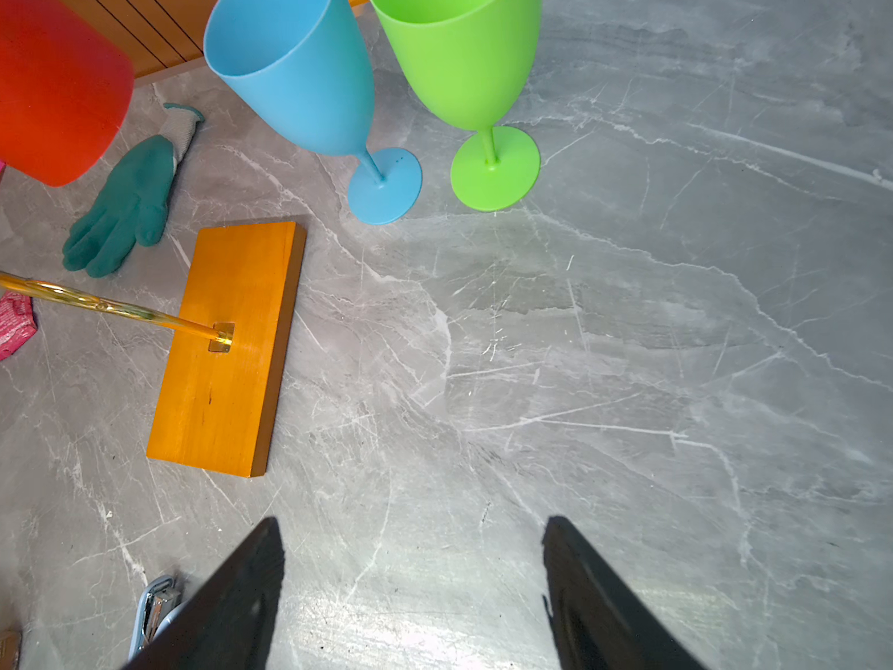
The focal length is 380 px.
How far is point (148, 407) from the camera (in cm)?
38.9
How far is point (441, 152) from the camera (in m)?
0.348
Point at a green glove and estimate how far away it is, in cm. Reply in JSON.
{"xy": [126, 217], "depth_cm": 45.5}
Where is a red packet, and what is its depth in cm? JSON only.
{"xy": [9, 326], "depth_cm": 48.3}
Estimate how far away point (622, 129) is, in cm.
29.8
